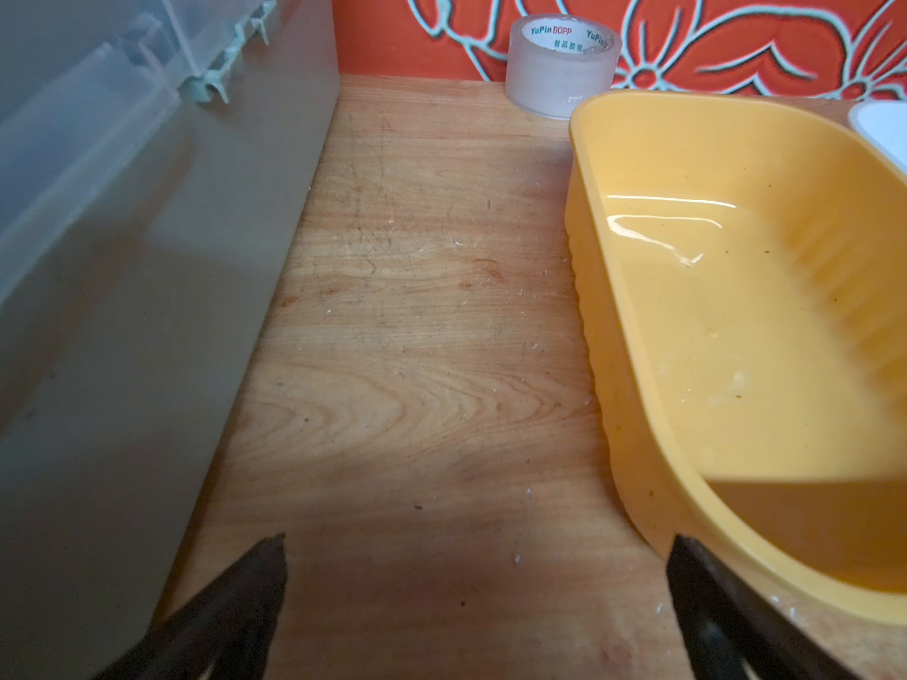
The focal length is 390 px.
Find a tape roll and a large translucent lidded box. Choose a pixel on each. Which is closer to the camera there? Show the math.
Tape roll: at (561, 65), depth ≈ 31.5 cm
Large translucent lidded box: at (63, 302), depth ≈ 8.4 cm
Depths: 8.4 < 31.5
Closer: large translucent lidded box
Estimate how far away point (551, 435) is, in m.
0.173
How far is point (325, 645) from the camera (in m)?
0.127
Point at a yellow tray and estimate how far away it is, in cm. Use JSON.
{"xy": [755, 313], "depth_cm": 21.8}
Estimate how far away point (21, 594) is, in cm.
7.9
